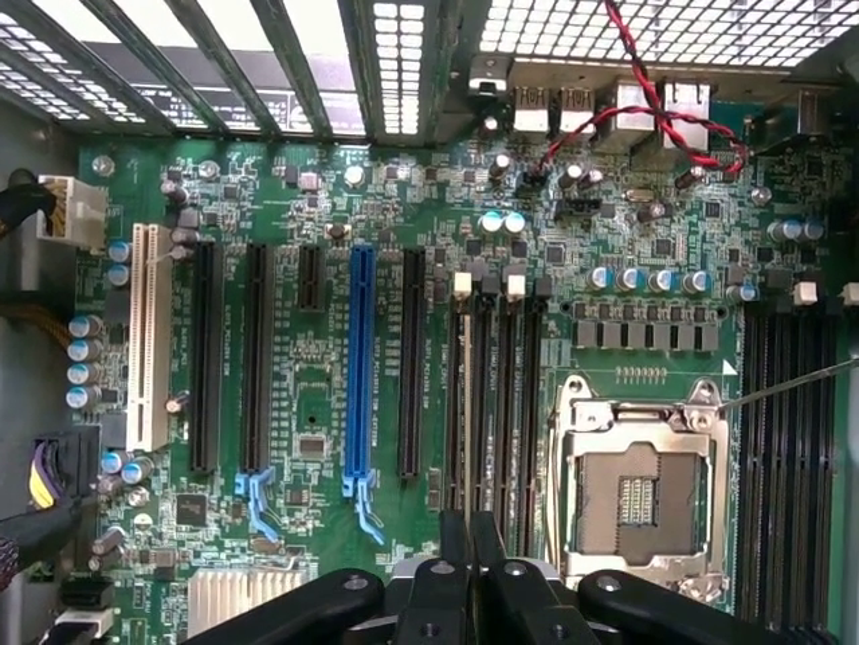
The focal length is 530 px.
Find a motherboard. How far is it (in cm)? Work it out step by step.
Position in the image: (346, 343)
Edges: (70, 392), (742, 389)
Span in the image = √((742 - 70)² + (392 - 389)²) = 672 px
Physical span ≈ 27.2 cm
Distance = focal length · physical span / span in the image = 530 · 27.2 / 672 = 21.5 cm
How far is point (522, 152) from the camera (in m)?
0.218
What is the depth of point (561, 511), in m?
0.217
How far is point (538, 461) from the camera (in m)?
0.218
